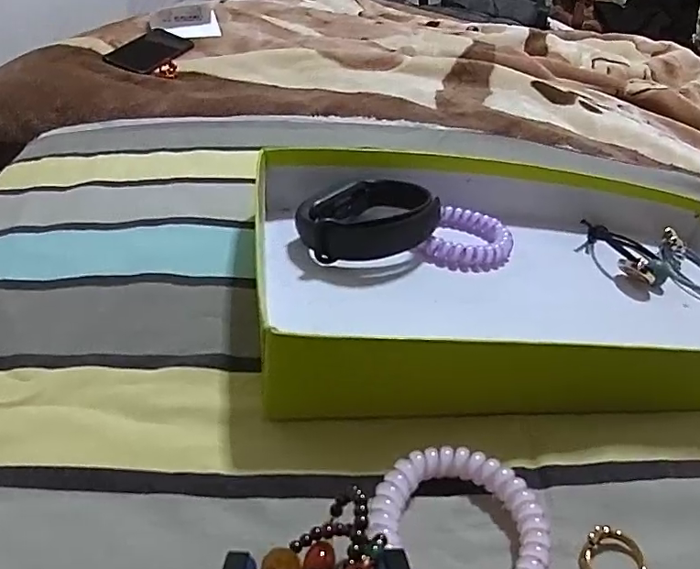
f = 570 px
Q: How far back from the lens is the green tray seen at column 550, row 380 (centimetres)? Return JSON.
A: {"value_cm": 17.0}
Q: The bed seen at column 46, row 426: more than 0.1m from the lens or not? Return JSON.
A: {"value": true}
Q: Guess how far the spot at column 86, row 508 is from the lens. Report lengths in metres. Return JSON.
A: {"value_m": 0.134}
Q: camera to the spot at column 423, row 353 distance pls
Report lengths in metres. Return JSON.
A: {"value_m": 0.157}
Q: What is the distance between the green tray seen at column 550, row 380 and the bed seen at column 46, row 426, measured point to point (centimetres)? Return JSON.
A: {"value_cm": 16.1}
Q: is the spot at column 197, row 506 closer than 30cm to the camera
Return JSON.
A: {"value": true}
